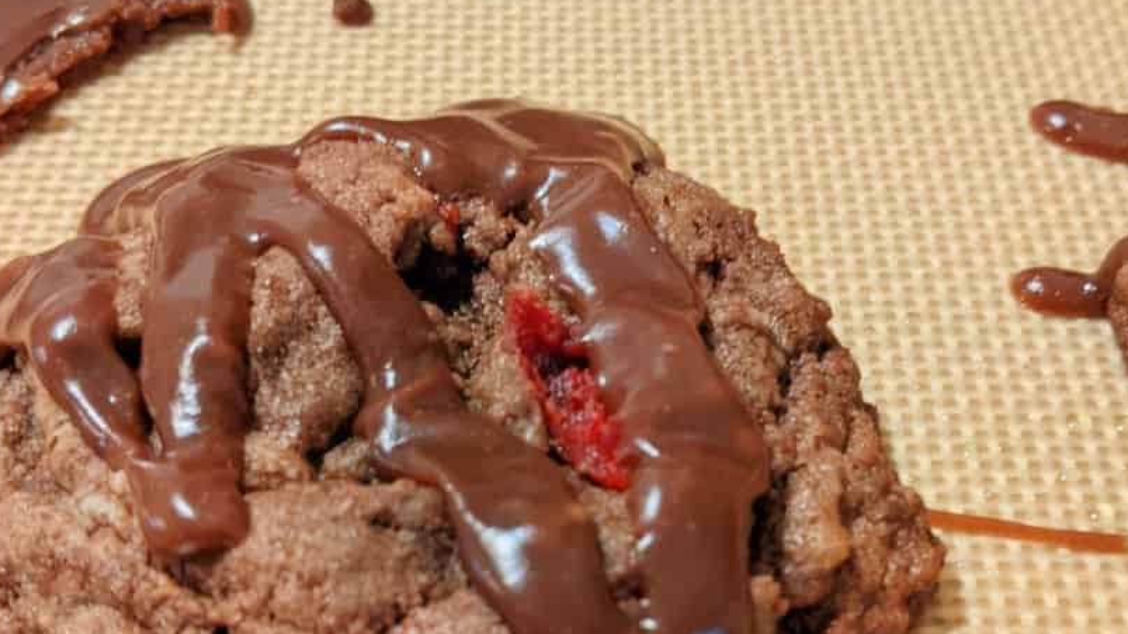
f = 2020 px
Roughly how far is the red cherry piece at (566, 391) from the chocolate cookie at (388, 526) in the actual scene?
17 millimeters

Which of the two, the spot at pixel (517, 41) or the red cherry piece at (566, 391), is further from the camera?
The spot at pixel (517, 41)

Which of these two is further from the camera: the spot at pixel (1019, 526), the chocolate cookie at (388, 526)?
The spot at pixel (1019, 526)

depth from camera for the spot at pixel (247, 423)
145 millimeters

